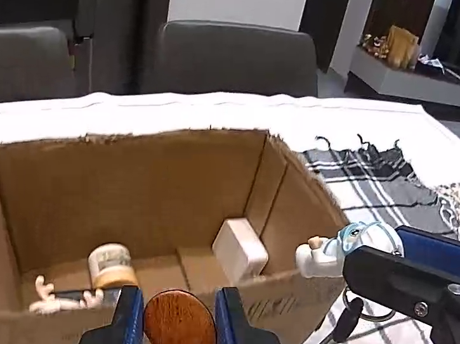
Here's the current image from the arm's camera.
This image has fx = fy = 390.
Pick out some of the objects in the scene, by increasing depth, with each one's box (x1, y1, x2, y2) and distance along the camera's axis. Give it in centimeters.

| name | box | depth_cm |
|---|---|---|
| small jar | [88, 243, 138, 290] | 32.9 |
| white box | [212, 218, 268, 286] | 35.3 |
| gray chair | [140, 21, 317, 97] | 71.1 |

